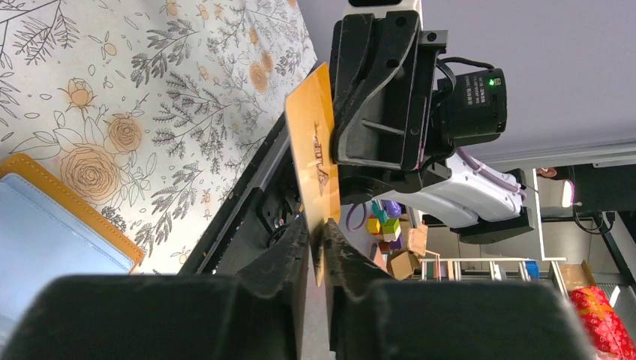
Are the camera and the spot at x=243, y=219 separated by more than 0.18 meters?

yes

